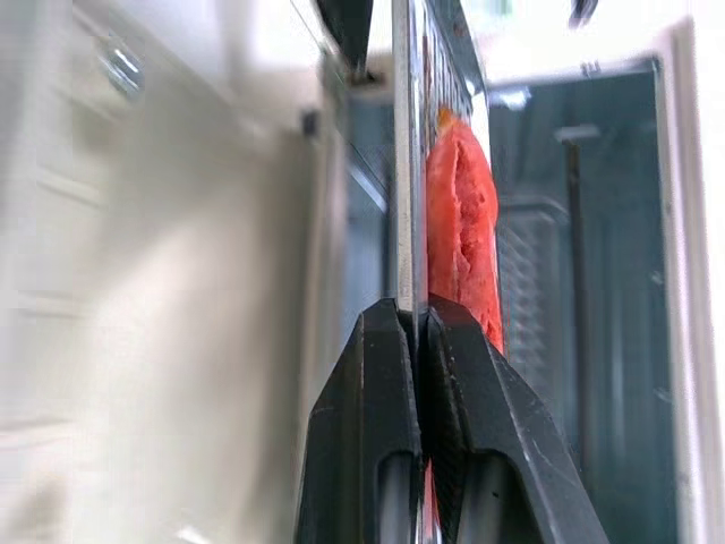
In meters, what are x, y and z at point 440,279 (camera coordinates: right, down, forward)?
(0.018, 0.002, 0.099)

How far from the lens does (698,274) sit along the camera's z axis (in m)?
0.163

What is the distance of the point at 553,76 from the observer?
0.205 meters

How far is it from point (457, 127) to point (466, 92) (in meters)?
0.054

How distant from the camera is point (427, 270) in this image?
0.098 metres

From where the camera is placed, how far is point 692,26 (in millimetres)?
171

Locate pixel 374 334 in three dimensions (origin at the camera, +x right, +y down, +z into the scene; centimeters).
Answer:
(0.3, 1.0, 7.3)

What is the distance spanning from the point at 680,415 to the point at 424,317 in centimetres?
14.3

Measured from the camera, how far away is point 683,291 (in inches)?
6.55

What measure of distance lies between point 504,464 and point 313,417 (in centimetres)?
2.6

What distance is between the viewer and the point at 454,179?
0.358 ft

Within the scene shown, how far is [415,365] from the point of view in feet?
0.246

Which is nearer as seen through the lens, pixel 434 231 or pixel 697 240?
pixel 434 231

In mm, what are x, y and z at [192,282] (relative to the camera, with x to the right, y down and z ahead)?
(-70, 5, 188)

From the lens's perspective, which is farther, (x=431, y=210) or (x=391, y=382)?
(x=431, y=210)

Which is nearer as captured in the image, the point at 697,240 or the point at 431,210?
the point at 431,210

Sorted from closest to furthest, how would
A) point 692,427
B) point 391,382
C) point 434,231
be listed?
point 391,382, point 434,231, point 692,427

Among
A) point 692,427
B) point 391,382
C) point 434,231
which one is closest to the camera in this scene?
point 391,382

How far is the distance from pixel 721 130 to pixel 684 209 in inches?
1.21

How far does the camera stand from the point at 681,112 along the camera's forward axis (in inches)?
6.75

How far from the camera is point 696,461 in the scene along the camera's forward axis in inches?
6.30

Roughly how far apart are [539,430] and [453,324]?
2.1cm

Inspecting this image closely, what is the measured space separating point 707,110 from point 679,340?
0.286 feet
